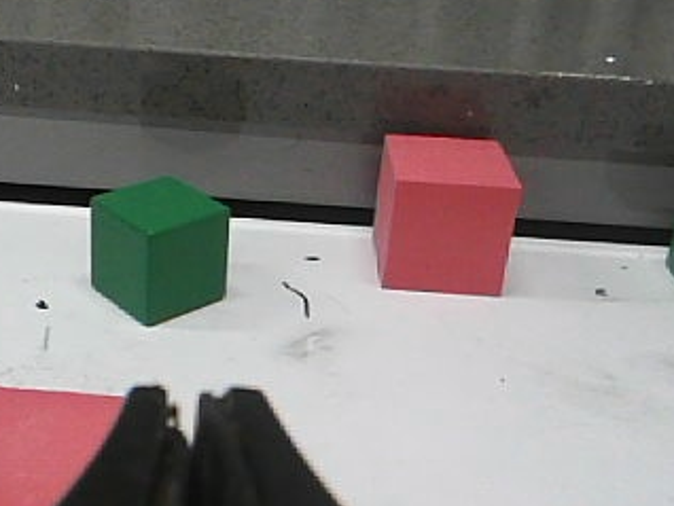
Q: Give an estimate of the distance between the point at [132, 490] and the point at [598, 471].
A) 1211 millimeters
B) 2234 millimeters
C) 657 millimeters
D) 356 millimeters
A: D
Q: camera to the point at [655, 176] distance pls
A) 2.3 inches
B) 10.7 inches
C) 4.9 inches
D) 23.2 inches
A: D
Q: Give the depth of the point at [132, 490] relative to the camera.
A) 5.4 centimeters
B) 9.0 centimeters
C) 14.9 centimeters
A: B
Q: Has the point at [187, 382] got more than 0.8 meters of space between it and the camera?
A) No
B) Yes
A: A
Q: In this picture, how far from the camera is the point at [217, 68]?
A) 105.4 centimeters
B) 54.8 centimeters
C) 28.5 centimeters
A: B
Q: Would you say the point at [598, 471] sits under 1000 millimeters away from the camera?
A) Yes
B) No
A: A
